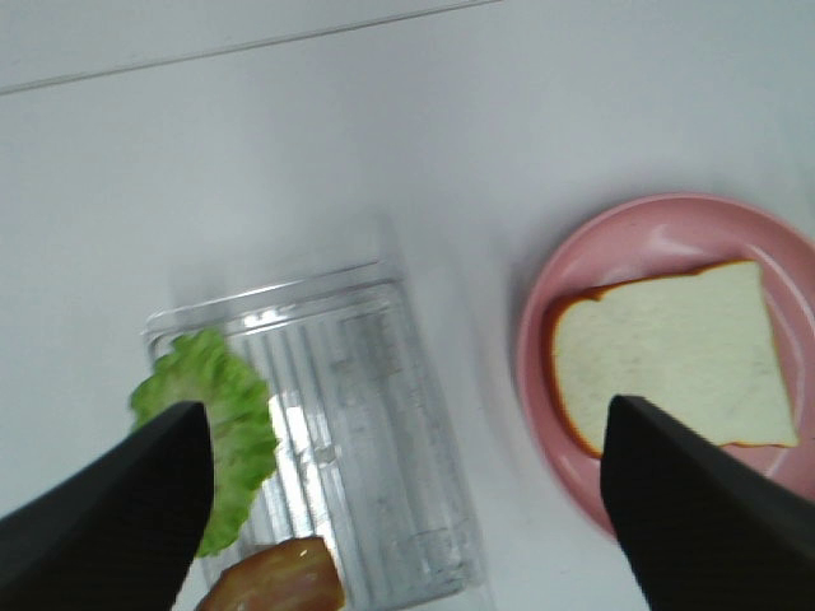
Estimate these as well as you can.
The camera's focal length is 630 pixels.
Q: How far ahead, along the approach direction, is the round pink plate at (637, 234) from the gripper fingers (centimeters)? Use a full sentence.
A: In the pointing direction, the distance still to close between the jaws and the round pink plate at (637, 234) is 26 cm.
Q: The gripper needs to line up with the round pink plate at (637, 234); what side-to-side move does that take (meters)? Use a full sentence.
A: Taken left-right from the claw, the round pink plate at (637, 234) is located 0.14 m to the right.
